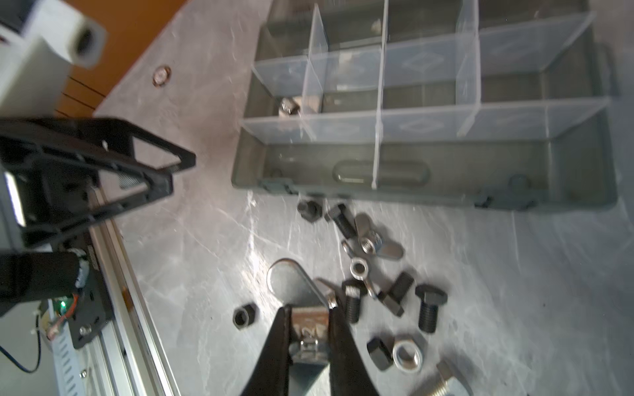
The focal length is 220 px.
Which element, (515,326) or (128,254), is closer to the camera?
(515,326)

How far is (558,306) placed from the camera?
0.171 meters

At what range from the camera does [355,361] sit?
0.063 meters

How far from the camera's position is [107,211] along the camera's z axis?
142mm

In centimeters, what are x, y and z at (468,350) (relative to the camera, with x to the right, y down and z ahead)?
(13.0, 12.3, 18.2)

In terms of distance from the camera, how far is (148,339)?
0.291 metres

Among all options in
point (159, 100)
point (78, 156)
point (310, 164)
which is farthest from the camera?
point (159, 100)

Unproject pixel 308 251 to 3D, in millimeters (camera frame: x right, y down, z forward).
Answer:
(-2, 61, 244)

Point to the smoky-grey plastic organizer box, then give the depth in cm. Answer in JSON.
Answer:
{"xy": [480, 167], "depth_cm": 20.6}

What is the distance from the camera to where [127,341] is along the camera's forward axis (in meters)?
0.297

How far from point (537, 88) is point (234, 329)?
38.1 cm

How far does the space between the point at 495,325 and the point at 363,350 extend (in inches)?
4.35

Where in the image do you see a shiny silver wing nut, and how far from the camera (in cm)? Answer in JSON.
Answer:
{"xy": [309, 326], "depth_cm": 7.9}

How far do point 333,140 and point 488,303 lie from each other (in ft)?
0.652

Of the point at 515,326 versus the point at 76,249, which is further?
the point at 76,249

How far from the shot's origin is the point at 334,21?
25.4 cm

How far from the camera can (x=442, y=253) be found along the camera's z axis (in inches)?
8.00

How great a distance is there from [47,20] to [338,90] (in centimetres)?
23.7

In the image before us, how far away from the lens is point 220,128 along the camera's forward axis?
325 millimetres
